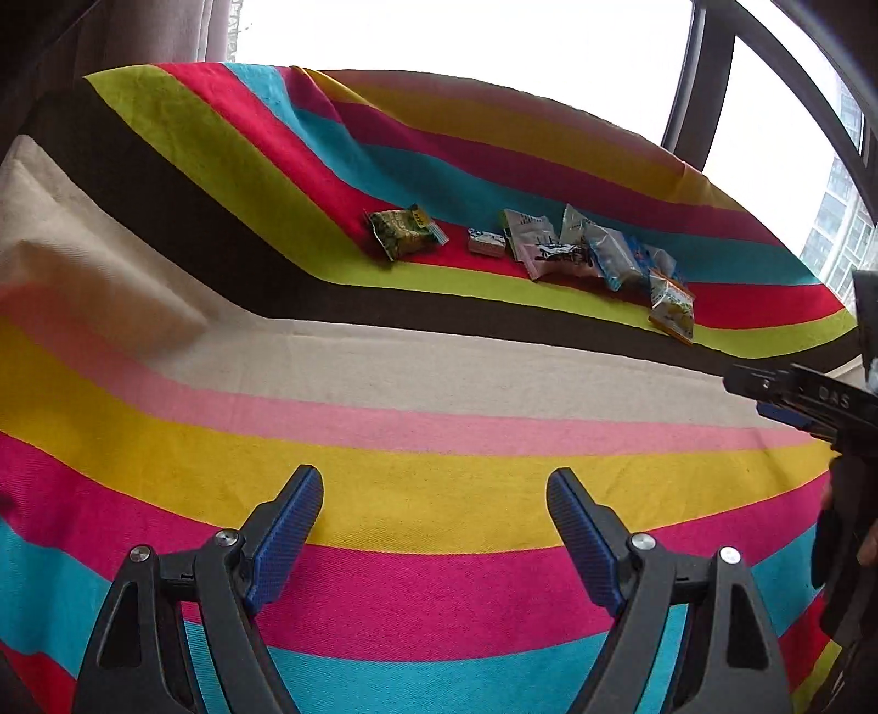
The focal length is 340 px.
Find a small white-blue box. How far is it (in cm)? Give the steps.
Position in the image: (486, 243)
Edge pixels: (468, 239), (505, 247)
Size in the image = √((505 − 468)² + (247 − 239)²) = 38 px
Real size ≈ 3.3 cm
Distance from the camera = focal length × real size / size in the image = 340 × 3.3 / 38 = 29.5 cm
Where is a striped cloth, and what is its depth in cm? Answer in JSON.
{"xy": [383, 484], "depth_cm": 13.0}
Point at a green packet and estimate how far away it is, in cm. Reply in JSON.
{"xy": [404, 231], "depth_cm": 25.6}
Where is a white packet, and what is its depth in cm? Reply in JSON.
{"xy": [541, 237], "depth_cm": 28.3}
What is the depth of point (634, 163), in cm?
27.7
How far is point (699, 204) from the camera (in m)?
0.285
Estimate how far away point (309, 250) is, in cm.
21.0
